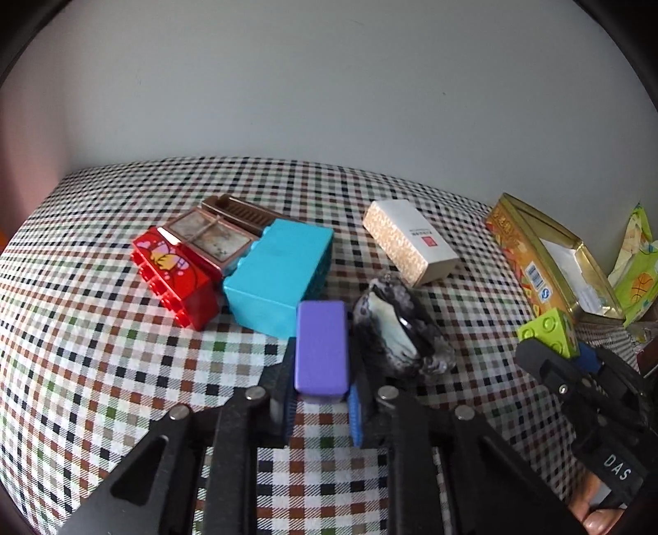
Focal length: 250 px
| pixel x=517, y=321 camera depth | 16.9 centimetres |
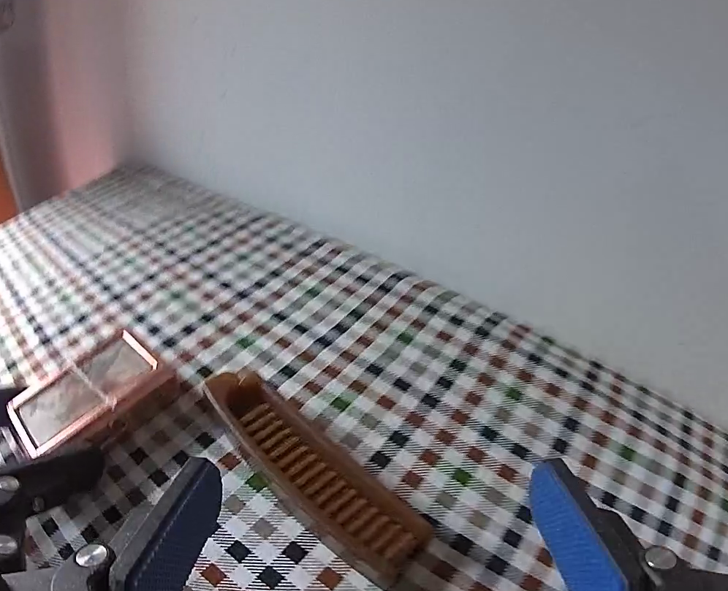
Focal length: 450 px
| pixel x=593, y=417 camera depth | 24.7 centimetres |
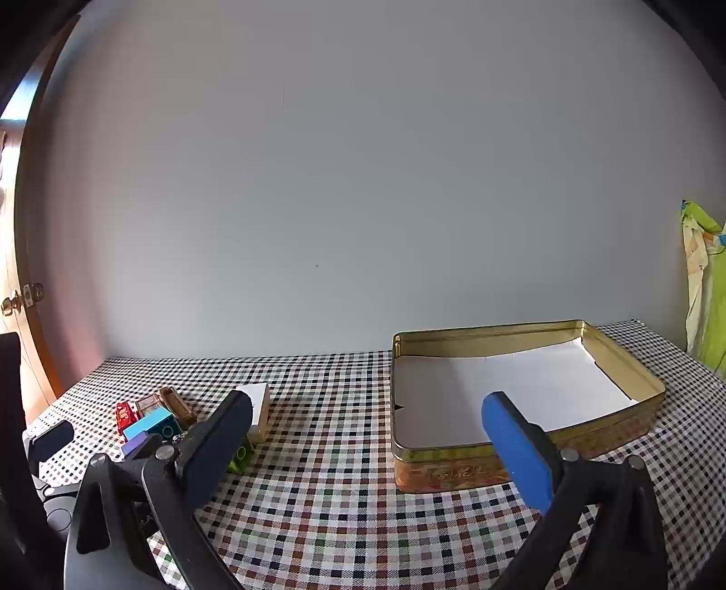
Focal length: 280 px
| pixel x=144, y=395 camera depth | 29.7 centimetres |
